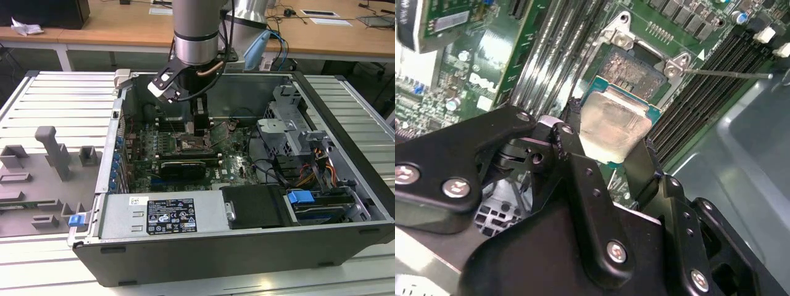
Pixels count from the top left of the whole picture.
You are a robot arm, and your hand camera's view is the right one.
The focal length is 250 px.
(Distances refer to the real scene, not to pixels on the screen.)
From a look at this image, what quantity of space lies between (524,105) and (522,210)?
0.333 feet

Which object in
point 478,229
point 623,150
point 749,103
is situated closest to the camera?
point 478,229

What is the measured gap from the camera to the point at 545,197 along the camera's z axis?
9.7cm

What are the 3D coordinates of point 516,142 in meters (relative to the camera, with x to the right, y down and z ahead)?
(-0.030, -0.002, 0.099)

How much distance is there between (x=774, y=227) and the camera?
0.141 meters

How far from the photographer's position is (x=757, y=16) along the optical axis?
166 millimetres

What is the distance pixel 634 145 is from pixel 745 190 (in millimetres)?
87

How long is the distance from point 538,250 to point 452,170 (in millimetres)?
31

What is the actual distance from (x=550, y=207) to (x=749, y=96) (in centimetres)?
20.0

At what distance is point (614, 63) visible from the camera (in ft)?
0.614

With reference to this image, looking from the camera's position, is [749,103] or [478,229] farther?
[749,103]

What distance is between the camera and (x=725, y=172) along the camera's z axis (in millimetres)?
190

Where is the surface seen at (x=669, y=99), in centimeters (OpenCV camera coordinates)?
(6.6, -4.0, 20.5)

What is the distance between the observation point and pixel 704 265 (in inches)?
2.89

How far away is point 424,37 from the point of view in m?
0.118

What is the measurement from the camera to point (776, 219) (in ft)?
0.468

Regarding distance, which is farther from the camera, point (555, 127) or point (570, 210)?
point (555, 127)
